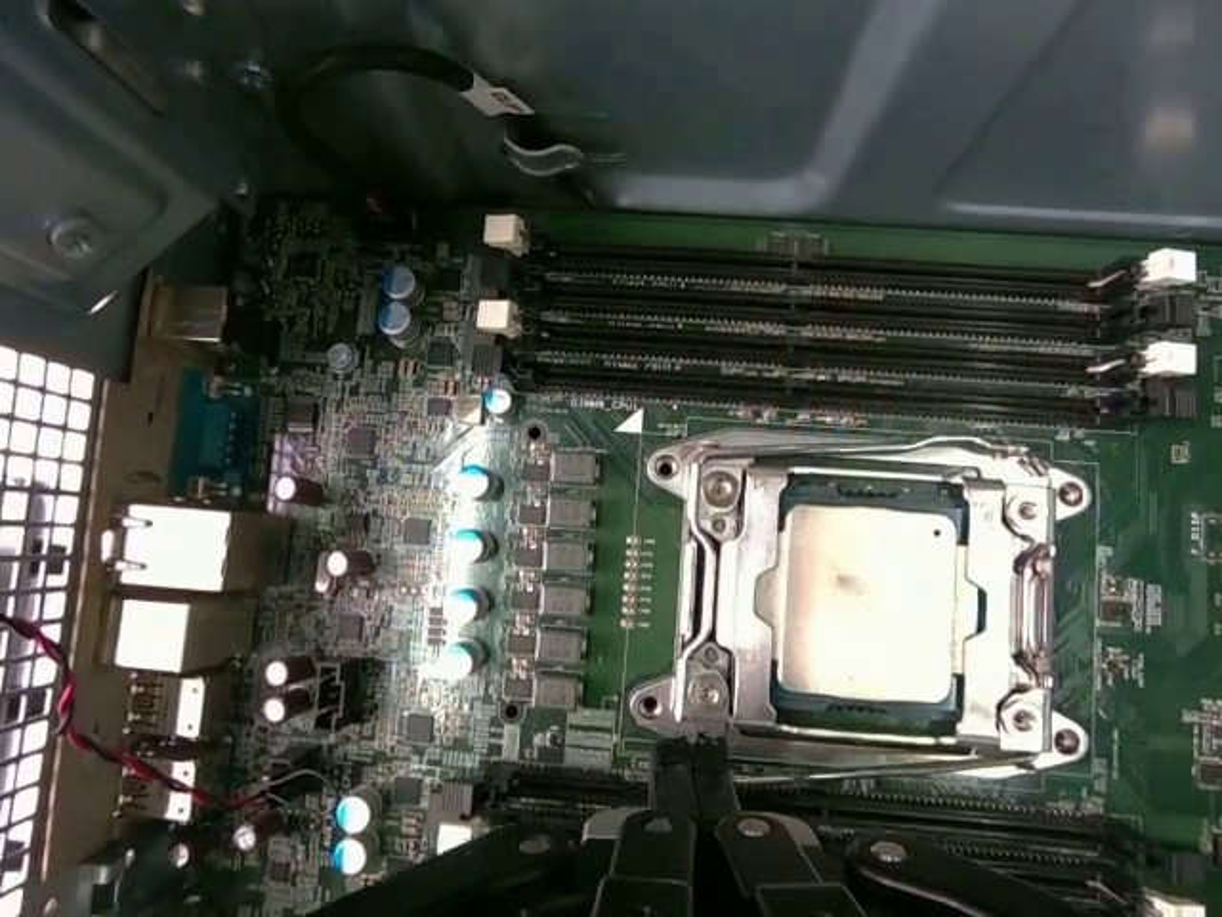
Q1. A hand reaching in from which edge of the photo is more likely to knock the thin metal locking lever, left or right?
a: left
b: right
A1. b

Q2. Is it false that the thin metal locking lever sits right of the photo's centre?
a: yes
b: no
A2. b

